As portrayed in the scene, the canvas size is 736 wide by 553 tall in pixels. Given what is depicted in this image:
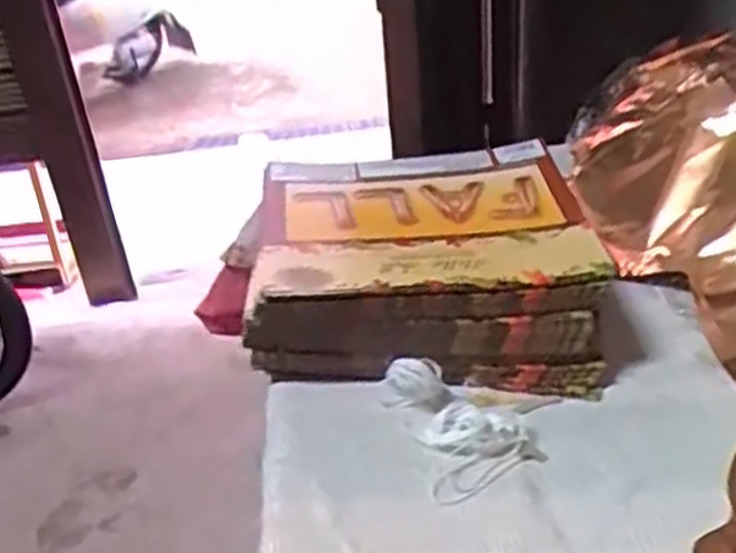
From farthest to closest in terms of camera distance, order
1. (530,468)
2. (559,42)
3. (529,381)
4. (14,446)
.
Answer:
(14,446) → (559,42) → (529,381) → (530,468)

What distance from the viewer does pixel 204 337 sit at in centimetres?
173.7

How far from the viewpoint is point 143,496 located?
1498 millimetres

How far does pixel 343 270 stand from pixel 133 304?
1.632m

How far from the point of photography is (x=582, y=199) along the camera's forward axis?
62.0 cm

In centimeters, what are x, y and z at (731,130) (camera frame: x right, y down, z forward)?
(24.1, -9.7, 56.1)

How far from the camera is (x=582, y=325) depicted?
46.9cm

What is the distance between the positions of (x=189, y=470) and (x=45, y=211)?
1.268m

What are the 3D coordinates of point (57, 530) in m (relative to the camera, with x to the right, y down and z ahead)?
(-0.506, 0.415, 1.389)

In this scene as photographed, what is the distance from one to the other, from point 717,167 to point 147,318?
160.0 cm

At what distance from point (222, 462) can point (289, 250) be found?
41.46 inches

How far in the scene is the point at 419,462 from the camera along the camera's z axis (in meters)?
0.439

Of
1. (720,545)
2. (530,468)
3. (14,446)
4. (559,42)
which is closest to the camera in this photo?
(720,545)

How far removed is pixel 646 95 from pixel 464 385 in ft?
0.933

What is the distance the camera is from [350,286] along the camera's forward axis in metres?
0.468

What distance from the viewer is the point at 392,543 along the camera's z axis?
400mm

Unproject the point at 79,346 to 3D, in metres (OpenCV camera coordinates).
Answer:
(-0.613, 0.148, 1.811)

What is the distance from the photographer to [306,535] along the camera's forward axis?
1.318 ft

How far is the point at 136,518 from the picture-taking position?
1.396 metres

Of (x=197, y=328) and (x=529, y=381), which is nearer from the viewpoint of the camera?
(x=529, y=381)

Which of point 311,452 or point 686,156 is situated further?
point 686,156

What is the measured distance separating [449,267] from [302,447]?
127 mm

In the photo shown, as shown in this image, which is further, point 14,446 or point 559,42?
point 14,446
